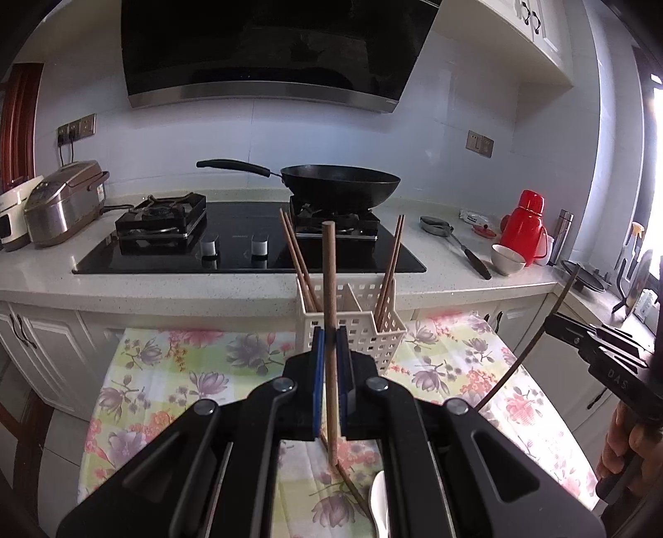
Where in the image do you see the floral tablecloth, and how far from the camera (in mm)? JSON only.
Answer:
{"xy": [199, 372], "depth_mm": 344}

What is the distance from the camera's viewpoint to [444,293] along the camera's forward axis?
47.0cm

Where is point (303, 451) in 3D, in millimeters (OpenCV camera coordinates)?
(-35, 229, 267)

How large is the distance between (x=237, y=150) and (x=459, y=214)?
0.99 m

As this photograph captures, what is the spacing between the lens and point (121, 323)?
1.230ft

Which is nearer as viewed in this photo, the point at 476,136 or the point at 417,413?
the point at 417,413

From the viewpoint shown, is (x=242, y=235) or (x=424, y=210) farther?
(x=424, y=210)

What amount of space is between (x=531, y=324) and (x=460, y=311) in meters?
0.50

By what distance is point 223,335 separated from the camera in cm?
42.3

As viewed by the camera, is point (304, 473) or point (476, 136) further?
point (476, 136)

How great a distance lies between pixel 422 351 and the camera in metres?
0.45

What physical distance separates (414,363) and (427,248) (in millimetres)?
342

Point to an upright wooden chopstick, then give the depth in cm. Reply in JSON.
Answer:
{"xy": [330, 314], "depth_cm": 14.1}

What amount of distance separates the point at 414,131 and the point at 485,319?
74.2 cm

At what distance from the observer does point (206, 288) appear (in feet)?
1.26

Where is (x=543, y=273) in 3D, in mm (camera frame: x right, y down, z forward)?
(721, 3, 643)

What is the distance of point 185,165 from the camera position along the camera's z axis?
752mm

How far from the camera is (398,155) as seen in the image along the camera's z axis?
2.974 feet

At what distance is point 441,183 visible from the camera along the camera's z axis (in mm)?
1001
